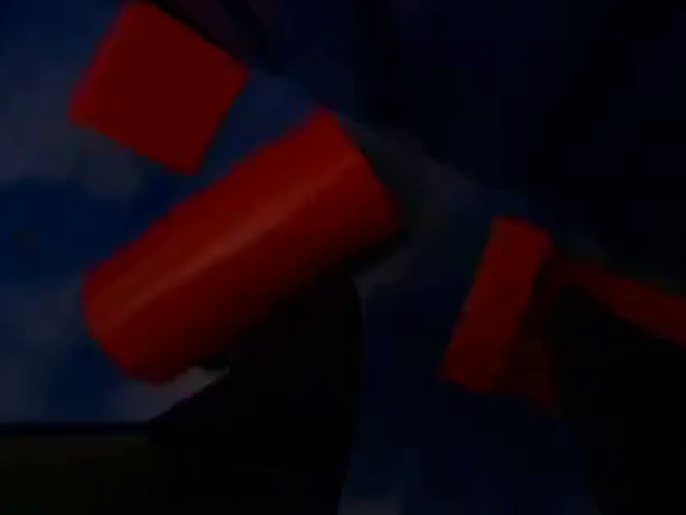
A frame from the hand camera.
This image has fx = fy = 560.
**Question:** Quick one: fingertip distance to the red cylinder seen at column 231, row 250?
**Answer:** The gap between the jaw tips and the red cylinder seen at column 231, row 250 is about 1.8 inches.

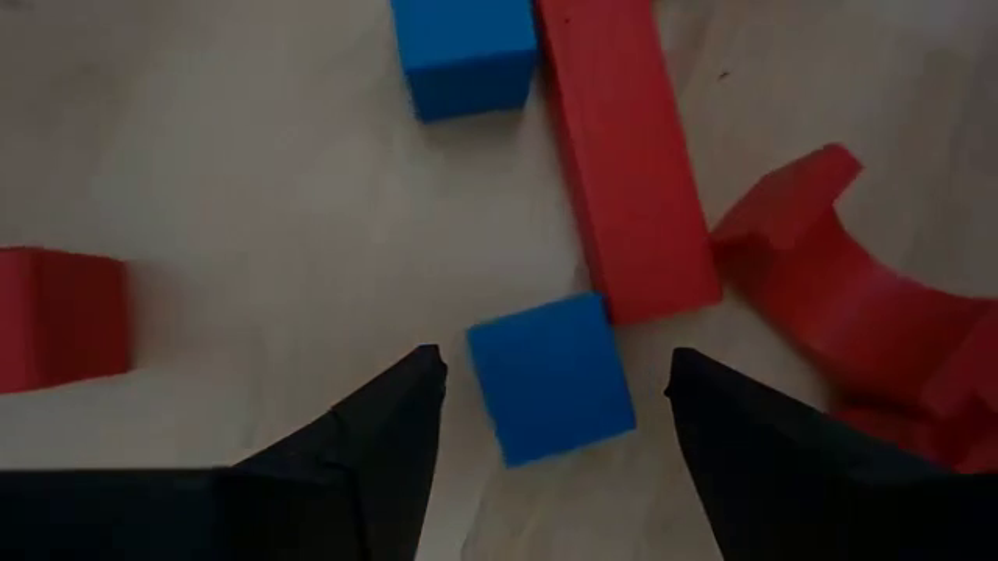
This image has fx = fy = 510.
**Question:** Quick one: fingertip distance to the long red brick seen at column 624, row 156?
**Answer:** The gap between the jaw tips and the long red brick seen at column 624, row 156 is about 2.2 inches.

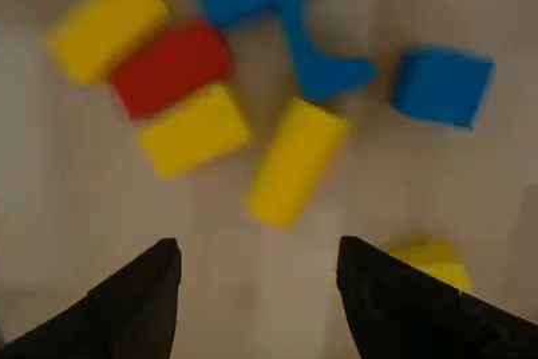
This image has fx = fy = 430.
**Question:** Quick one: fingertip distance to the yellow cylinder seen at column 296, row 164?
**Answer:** The gap between the jaw tips and the yellow cylinder seen at column 296, row 164 is about 3.9 inches.

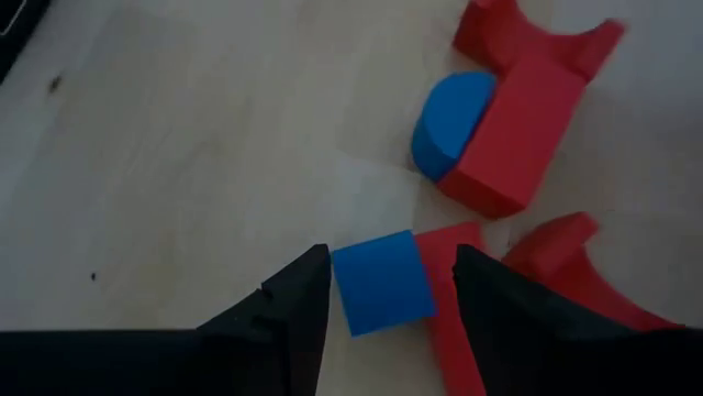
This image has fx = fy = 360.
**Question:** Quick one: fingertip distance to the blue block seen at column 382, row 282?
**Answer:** The gap between the jaw tips and the blue block seen at column 382, row 282 is about 0.7 inches.

